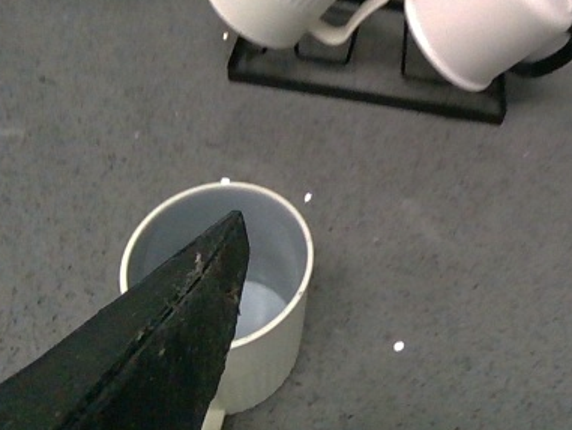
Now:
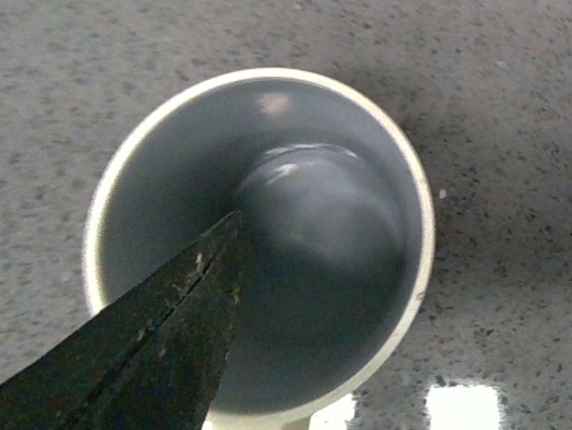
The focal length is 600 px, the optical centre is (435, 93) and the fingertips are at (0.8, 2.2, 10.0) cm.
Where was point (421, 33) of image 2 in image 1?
[323, 217]
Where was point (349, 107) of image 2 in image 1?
[284, 225]
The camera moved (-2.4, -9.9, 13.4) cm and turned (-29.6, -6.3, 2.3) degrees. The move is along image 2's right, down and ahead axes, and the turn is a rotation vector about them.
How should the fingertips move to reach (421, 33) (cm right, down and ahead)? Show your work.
Match in image 1: (323, 217)
Lens distortion: small
Corrected for the turn = (323, 217) rotated by (29.6, 6.3, -2.3) degrees = (388, -98)
Parallax in y = -98 − 33 = -131 px
Pixels from centre = -98 − 93 = -191 px
Depth = (focal length × move down − pixels from centre × move ahead) ÷ parallax = (600 × (-9.9) − (-191) × 13.4) ÷ (-131) = (-5940 − (-2559.4)) ÷ (-131) = -3380.6 ÷ (-131) = 25.8 cm
Right of the camera = (x − centre x) × depth ÷ focal length = (421 − 435) × 25.8 ÷ 600 = -0.6 cm
Down from the camera = (y − centre y) × depth ÷ focal length = (33 − 93) × 25.8 ÷ 600 = -2.6 cm
Offset = (right, down, depth) − fingertips = (-0.6, -2.6, 25.8) − (0.8, 2.2, 10.0) = (-1.4, -4.8, 15.8) cm
Between the fingers? no
